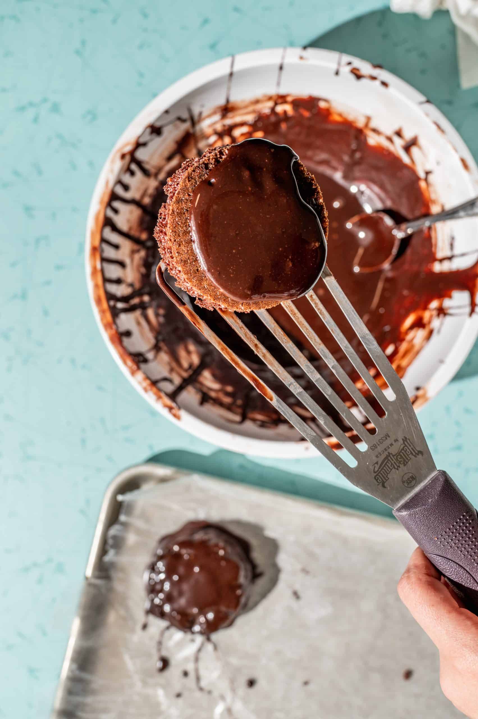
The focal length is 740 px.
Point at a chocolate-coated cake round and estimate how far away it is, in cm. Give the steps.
Location: (244, 227)
Endpoints: (195, 296), (294, 152)
Size in pixels = sqrt((294 - 195)^2 + (296 - 152)^2) = 175 px
True size ≈ 6.8 cm
Depth = focal length * true size / size in pixels = 740 * 6.8 / 175 = 28.8 cm
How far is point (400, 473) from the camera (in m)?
0.305
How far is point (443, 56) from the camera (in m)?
0.412
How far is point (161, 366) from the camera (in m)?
0.403
